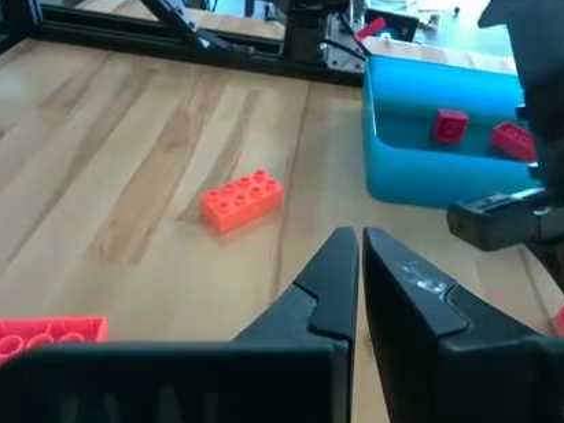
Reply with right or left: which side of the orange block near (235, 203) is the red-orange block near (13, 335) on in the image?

Left.

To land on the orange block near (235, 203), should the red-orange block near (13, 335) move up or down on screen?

Up.

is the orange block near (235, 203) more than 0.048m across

No.

